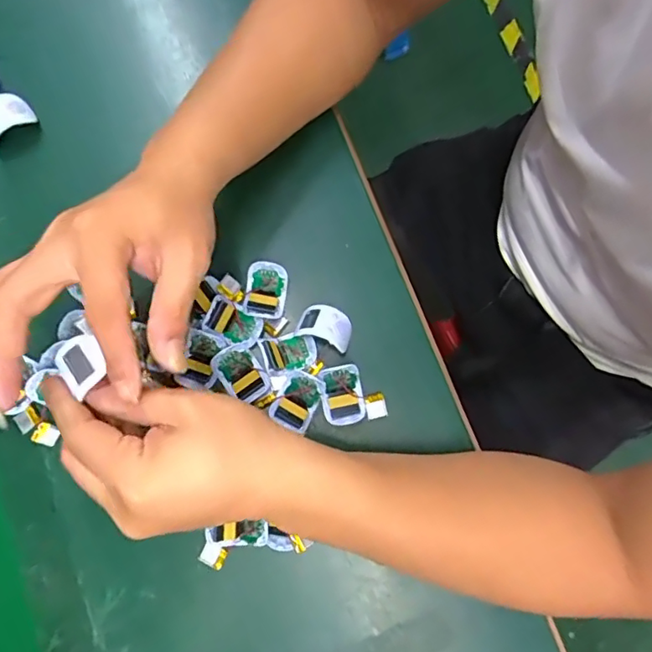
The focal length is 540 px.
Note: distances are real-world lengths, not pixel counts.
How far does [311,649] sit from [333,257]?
283mm

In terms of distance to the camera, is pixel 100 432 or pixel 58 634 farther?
pixel 58 634

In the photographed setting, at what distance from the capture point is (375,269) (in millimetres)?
427

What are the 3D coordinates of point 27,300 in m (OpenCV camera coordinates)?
(-0.150, -0.013, 0.270)

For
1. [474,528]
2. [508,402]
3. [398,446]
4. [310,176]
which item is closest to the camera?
[474,528]

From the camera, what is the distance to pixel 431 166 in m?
0.583

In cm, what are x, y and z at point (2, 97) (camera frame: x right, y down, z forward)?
(-25.4, -17.9, 42.3)

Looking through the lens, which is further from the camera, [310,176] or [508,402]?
[508,402]

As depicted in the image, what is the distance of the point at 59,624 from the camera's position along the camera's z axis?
0.368 meters

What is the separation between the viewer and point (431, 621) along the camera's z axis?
0.376 meters

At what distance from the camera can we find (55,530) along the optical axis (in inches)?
15.03

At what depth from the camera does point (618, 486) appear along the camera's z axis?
0.343 meters

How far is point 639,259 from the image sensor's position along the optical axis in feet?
1.053

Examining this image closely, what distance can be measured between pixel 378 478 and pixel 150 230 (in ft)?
0.609

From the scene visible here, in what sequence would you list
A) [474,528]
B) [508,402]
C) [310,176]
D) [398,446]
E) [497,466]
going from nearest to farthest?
[474,528]
[497,466]
[398,446]
[310,176]
[508,402]

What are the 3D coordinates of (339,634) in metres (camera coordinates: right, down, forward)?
(0.010, 0.214, 0.373)

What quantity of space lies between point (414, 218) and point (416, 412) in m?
0.233

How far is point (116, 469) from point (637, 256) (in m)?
0.317

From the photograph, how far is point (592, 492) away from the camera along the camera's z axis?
0.339m

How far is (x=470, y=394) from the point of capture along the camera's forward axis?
0.579 m

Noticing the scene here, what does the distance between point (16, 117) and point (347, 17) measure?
26.6 centimetres

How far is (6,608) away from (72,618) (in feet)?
0.761

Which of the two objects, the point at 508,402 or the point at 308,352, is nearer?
the point at 308,352
